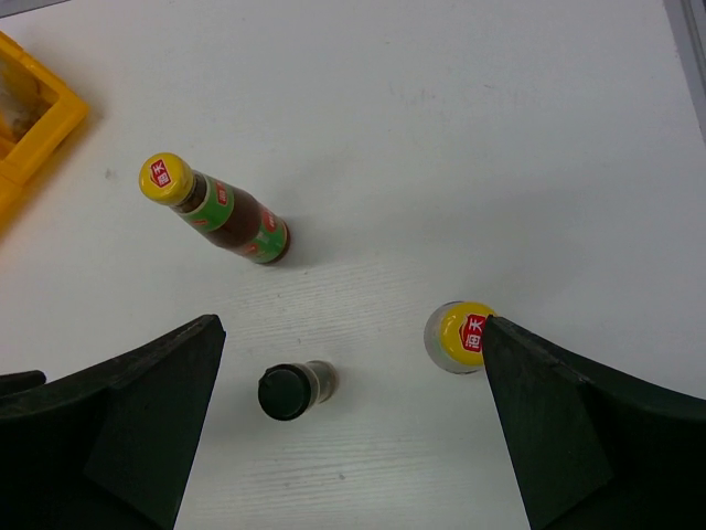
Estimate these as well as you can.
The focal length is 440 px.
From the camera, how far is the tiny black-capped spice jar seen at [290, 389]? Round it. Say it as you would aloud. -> Thirty-two centimetres.
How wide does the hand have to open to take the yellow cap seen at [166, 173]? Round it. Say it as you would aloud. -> Three centimetres.
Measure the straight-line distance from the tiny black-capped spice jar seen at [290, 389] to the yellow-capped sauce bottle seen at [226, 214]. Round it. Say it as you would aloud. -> Fourteen centimetres.
